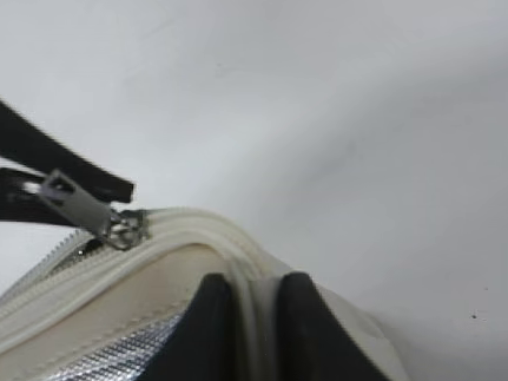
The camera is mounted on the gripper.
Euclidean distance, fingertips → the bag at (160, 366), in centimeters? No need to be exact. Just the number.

4

